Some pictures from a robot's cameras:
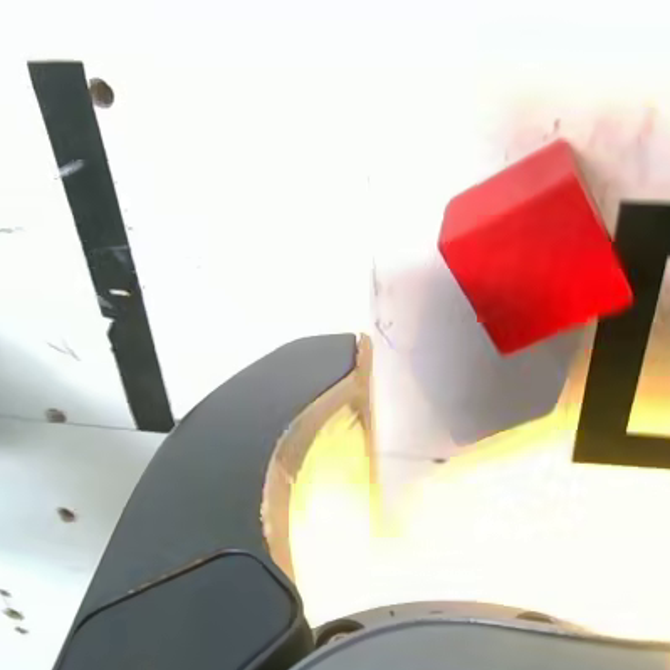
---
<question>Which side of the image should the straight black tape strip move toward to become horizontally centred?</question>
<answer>Right.</answer>
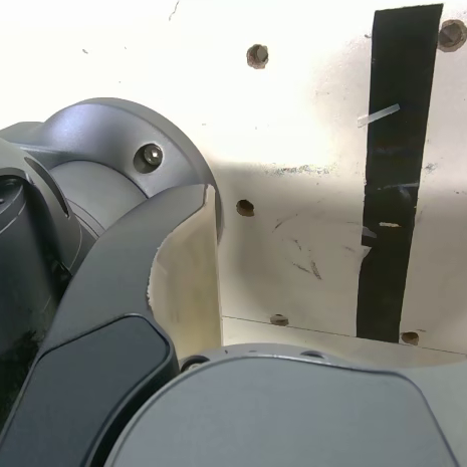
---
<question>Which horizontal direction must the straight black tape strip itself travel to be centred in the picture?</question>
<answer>Left.</answer>
